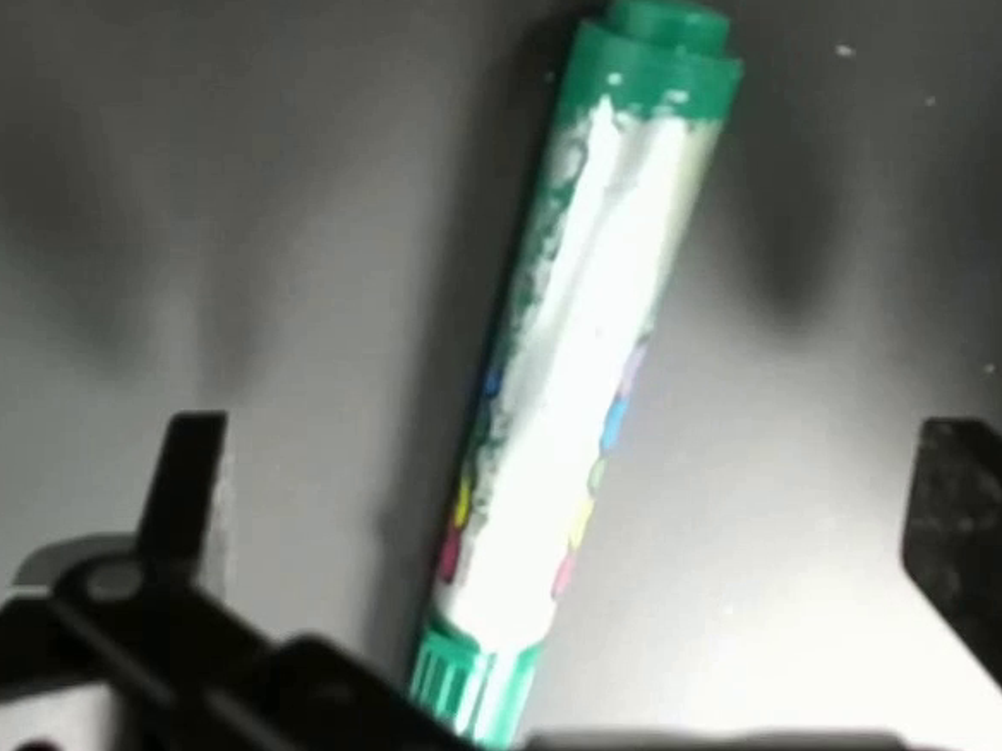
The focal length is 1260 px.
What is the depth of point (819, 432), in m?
0.18
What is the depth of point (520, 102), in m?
0.16
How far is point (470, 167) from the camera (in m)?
0.16
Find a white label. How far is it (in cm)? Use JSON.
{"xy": [575, 348], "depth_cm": 15.4}
